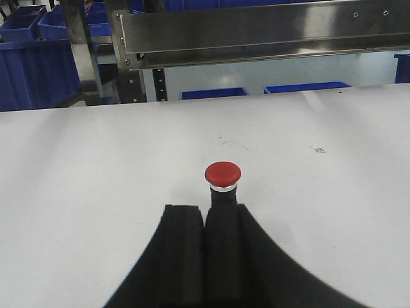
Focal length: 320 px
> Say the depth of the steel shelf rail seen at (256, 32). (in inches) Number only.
23.7
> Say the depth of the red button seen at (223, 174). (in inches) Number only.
12.8
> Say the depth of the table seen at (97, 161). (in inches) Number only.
18.9
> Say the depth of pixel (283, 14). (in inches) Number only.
23.1
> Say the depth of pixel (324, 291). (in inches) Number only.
2.6
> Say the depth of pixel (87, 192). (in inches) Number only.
16.6
